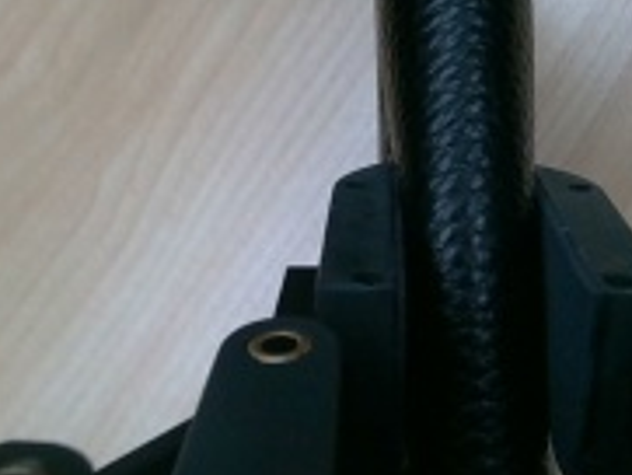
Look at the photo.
Operator: distance from camera to the surface at (x=441, y=82), in m?
Robot: about 0.095 metres
Operator: Tell me which of the surface at (x=357, y=337) and the surface at (x=190, y=162) is more distant from the lens.
Robot: the surface at (x=190, y=162)
Operator: What's the camera depth reading for the surface at (x=267, y=1), in m?
Robot: about 0.242 metres
Operator: For the surface at (x=563, y=218) and the surface at (x=85, y=1), whose distance to the camera is larger?
Robot: the surface at (x=85, y=1)
